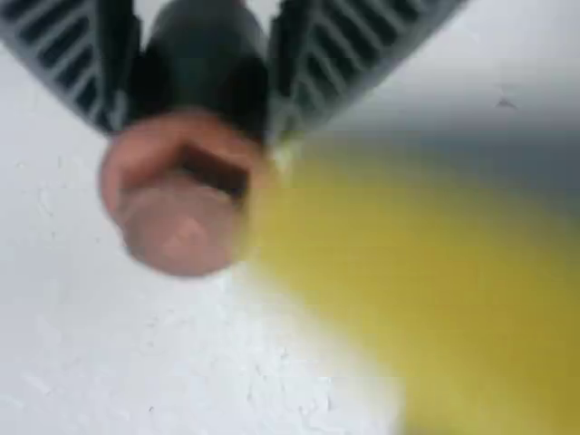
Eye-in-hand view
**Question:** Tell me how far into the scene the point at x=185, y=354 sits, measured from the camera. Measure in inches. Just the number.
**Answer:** 9.0

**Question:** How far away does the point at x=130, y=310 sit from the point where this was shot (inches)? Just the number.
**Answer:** 9.6

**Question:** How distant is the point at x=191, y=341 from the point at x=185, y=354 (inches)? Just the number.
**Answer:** 0.3

